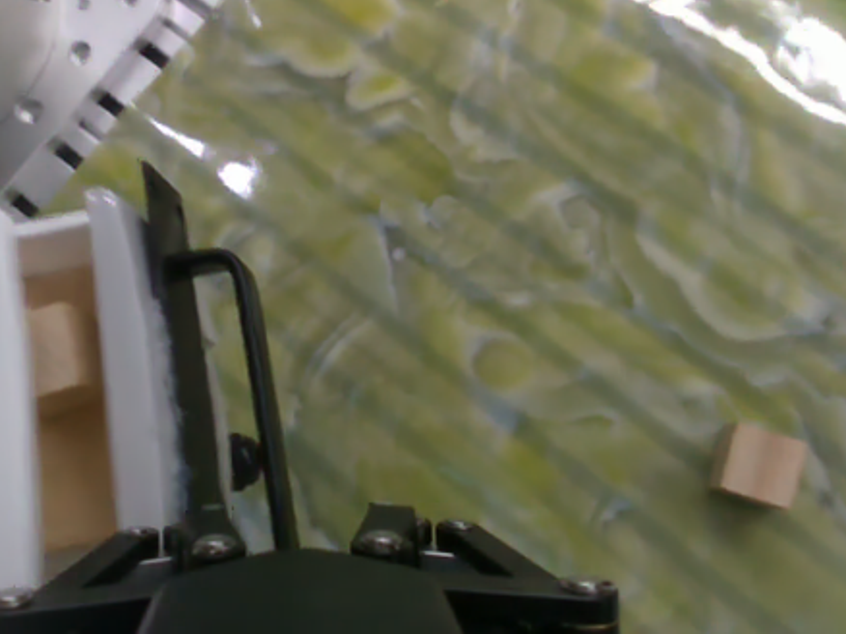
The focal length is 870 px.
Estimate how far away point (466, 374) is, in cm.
44.6
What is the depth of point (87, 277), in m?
0.309
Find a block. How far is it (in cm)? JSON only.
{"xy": [761, 457], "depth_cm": 38.3}
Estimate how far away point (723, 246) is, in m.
0.435
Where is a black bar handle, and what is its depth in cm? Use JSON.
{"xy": [199, 263], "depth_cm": 31.3}
